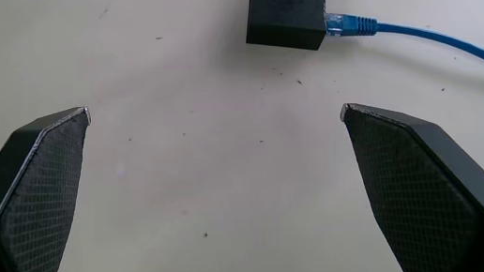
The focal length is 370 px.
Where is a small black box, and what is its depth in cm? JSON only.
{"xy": [285, 18], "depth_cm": 20.9}
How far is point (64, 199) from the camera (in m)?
0.08
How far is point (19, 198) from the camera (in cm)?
6.2
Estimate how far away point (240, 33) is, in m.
0.23
